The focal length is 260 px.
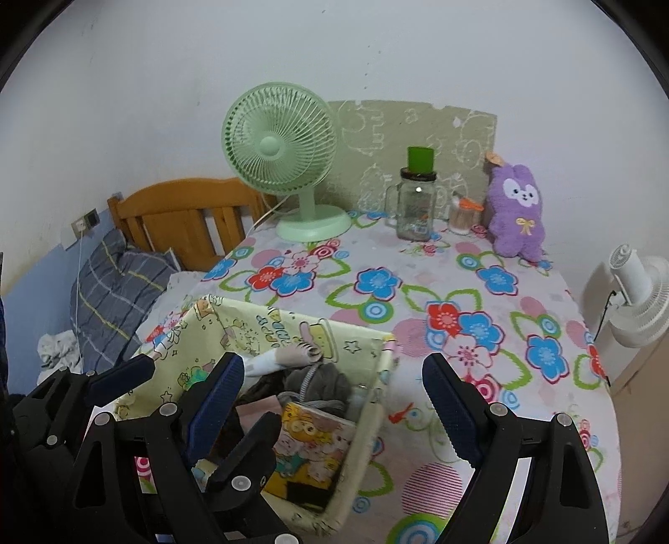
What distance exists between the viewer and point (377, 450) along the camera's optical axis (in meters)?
0.204

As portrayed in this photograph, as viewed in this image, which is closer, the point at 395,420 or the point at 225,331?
the point at 395,420

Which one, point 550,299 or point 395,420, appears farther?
point 550,299

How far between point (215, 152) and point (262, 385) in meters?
0.705

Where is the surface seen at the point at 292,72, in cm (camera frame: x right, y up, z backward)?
(-9.6, 51.3, -45.2)

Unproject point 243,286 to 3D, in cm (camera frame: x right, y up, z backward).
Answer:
(-15.1, 0.1, -42.2)

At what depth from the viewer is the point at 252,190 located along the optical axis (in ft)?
2.100

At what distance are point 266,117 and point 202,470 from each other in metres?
0.450

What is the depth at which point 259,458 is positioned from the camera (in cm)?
7.8

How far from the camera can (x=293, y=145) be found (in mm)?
369

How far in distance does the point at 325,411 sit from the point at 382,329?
0.542 feet

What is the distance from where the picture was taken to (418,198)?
44.1 cm

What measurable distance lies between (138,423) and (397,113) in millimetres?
632

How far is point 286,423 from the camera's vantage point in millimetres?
156

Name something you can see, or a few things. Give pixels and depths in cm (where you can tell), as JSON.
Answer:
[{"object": "small swab container", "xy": [462, 213], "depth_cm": 48.4}, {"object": "cartoon-print pack", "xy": [312, 446], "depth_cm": 15.0}, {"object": "pale yellow fabric basket", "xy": [360, 347], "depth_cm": 20.6}, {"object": "green desk fan", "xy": [284, 146], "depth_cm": 37.0}, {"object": "white fan", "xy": [638, 299]}, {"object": "purple plush bunny", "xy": [517, 211], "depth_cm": 40.3}]

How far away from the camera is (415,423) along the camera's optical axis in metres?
0.221

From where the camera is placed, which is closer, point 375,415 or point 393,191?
point 375,415

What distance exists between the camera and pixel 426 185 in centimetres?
42.6
